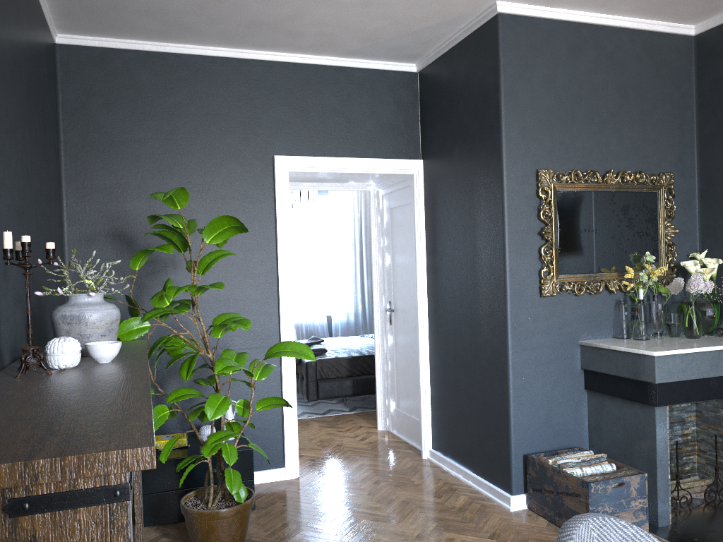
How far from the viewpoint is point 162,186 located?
13.6 ft

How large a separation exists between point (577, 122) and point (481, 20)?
868mm

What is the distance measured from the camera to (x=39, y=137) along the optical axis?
10.4 ft

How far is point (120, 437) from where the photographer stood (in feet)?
3.69

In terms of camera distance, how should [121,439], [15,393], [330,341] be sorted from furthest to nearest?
[330,341], [15,393], [121,439]

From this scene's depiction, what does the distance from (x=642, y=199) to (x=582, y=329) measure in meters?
0.94

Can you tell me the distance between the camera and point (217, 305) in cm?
428

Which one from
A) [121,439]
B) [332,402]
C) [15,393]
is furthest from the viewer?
[332,402]

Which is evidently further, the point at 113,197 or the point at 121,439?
the point at 113,197

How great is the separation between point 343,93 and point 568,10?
1.61 m

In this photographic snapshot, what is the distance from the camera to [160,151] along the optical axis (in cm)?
415

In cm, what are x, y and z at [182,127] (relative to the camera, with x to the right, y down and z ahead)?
(-120, -103, 419)

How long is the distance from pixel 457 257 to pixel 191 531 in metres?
2.36

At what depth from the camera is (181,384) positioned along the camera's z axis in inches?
165

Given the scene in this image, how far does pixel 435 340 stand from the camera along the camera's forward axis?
4641mm

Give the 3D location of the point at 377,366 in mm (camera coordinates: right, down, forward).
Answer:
(144, 776, 5672)

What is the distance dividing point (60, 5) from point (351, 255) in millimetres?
6194

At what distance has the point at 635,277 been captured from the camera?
3988 mm

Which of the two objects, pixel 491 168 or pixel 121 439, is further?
pixel 491 168

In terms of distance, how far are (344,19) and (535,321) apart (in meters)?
2.19

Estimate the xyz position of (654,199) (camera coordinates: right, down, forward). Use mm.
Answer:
(1901, -529, 4057)

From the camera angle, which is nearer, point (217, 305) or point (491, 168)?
point (491, 168)

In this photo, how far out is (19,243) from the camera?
6.35 feet
